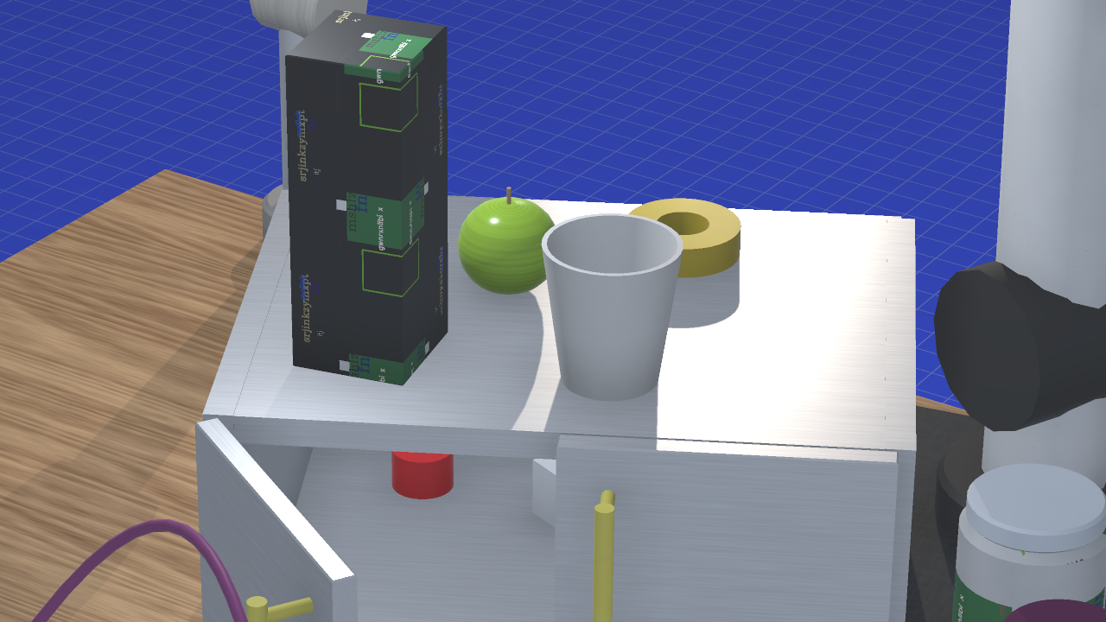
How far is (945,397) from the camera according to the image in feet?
14.018

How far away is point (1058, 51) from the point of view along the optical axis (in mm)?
2136

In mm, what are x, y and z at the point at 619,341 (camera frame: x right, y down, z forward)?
(37, 17, 2020)

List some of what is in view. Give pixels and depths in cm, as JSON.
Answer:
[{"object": "cup", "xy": [611, 301], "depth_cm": 200.4}, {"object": "jar", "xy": [1029, 542], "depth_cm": 209.4}]

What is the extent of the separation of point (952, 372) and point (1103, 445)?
0.343 ft

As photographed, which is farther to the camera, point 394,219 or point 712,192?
point 712,192

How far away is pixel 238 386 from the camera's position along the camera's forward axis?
205.3 cm

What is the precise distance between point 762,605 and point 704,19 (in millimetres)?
3299

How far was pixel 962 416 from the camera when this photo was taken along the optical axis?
7.998 feet

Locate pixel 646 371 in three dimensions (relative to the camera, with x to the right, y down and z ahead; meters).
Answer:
(0.052, 0.034, 2.041)

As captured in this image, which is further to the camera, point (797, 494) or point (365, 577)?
point (365, 577)

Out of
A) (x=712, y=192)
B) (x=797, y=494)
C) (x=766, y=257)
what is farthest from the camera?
(x=712, y=192)

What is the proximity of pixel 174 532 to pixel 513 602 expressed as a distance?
1.239 feet

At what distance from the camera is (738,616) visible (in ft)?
6.685

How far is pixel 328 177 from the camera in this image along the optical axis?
201.2 cm

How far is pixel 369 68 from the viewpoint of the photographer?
1973 millimetres

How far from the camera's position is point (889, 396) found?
6.726 ft

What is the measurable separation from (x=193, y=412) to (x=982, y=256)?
2.312 m
